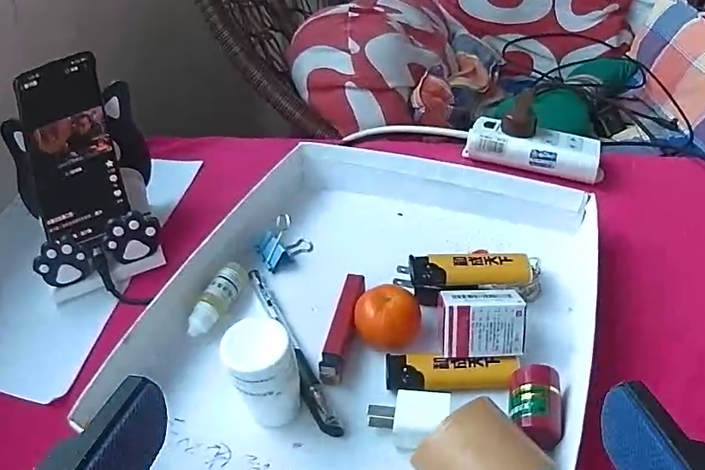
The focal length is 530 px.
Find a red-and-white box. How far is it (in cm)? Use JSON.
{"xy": [482, 327], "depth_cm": 29.7}
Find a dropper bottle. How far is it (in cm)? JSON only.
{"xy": [218, 299], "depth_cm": 34.2}
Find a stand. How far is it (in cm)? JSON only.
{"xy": [133, 237], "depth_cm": 36.5}
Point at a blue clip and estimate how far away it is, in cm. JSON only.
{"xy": [274, 246], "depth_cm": 38.8}
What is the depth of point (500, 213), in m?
0.423
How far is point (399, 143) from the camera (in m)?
0.527
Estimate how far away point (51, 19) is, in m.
0.480
